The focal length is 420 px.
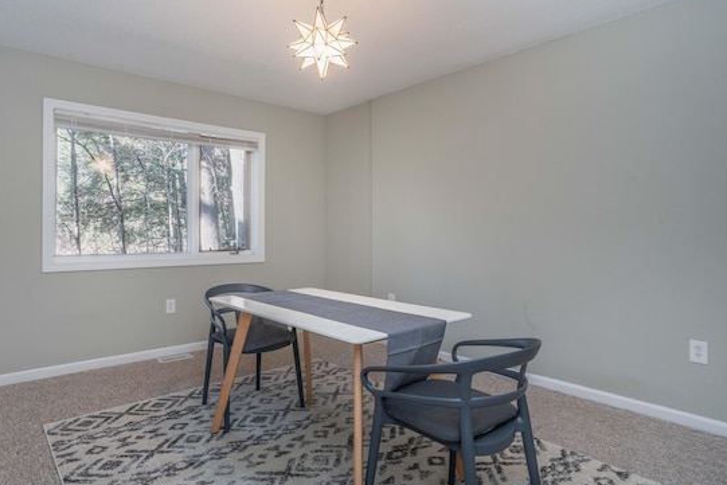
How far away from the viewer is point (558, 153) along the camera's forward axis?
2835mm

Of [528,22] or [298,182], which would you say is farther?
[298,182]

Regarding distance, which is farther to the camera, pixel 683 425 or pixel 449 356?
pixel 449 356

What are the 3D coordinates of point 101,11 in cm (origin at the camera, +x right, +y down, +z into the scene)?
(-151, -133, 232)

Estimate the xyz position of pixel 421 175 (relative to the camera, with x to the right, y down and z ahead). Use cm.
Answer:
(49, -58, 365)

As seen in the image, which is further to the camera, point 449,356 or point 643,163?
point 449,356

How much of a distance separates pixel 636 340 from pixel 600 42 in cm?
179

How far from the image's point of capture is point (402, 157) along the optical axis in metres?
3.79

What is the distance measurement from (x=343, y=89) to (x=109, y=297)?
103 inches

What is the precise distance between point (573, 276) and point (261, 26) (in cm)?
251

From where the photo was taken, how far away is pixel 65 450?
1930 mm

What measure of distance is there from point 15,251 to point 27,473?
1.69 metres

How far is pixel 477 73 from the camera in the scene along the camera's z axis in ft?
10.6

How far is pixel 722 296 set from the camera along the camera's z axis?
2.30 meters

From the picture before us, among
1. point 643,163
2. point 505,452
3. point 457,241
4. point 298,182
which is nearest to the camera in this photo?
point 505,452

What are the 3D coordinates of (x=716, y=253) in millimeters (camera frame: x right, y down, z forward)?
(1819, 52, 2306)

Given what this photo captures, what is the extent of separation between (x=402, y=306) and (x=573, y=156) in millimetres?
1563

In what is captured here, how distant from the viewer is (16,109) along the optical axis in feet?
9.08

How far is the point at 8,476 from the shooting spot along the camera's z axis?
172 cm

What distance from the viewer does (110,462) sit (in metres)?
1.85

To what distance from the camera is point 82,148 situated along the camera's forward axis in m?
3.12

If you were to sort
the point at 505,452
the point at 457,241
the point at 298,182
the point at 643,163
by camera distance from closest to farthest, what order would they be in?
the point at 505,452 → the point at 643,163 → the point at 457,241 → the point at 298,182

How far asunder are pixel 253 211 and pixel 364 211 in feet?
3.61
